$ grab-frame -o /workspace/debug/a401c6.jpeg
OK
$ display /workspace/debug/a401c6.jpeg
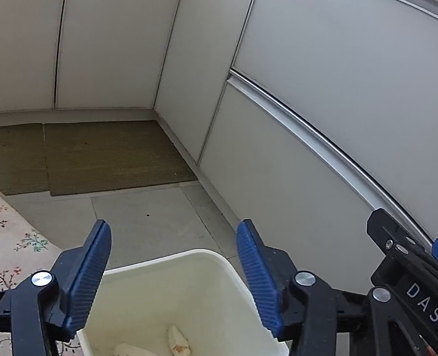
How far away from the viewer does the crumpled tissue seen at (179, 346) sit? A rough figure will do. roughly 0.46 meters
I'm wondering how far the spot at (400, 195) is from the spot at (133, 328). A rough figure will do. roughly 0.52 meters
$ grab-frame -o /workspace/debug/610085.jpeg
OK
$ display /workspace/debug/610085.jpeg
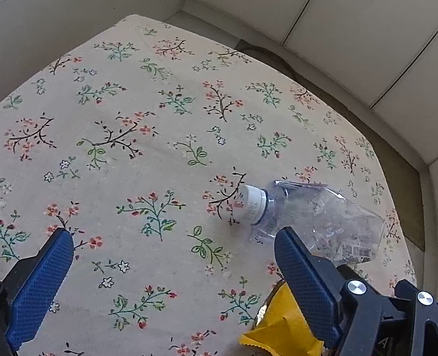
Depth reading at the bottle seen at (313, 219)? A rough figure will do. roughly 0.25 meters
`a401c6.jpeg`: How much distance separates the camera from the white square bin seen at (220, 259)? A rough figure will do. roughly 0.38 meters
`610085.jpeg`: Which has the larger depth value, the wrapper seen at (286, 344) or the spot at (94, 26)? the spot at (94, 26)
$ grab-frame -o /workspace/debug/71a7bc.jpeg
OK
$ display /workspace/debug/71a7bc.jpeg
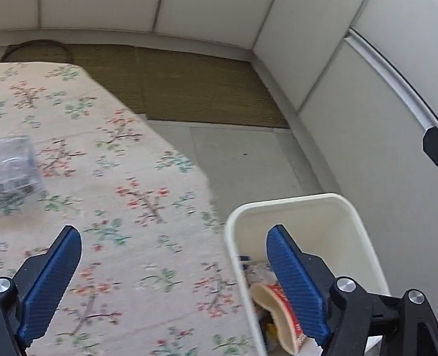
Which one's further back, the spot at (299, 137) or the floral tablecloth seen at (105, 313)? the spot at (299, 137)
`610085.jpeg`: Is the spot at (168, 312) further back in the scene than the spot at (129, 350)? yes
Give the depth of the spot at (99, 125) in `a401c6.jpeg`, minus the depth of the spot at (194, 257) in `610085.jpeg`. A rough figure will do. 0.75 meters
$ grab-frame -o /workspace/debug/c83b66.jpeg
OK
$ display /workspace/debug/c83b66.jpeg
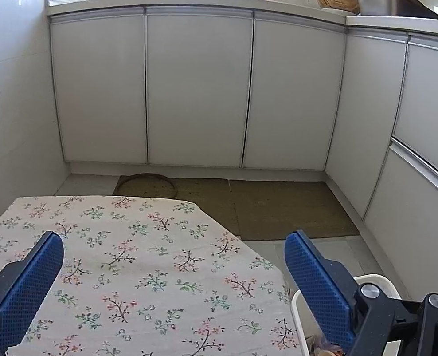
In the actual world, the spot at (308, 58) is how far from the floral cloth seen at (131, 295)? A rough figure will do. roughly 0.99 meters
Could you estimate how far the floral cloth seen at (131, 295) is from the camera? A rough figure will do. roughly 0.39 meters
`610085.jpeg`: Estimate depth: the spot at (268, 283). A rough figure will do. roughly 0.24 meters
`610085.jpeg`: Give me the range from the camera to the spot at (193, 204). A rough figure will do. roughly 0.24 meters
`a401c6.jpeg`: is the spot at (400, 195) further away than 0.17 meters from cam yes
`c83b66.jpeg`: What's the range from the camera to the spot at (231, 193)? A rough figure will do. roughly 1.15 meters
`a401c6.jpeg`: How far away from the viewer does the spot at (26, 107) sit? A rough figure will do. roughly 0.76 meters
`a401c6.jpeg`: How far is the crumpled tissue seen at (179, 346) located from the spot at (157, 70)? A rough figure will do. roughly 0.90 meters
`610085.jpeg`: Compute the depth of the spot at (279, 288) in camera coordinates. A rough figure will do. roughly 0.24 meters
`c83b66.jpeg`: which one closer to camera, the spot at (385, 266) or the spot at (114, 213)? the spot at (114, 213)
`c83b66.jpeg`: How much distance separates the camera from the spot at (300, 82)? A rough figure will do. roughly 1.00 meters
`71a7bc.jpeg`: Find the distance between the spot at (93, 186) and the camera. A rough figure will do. roughly 0.25 meters
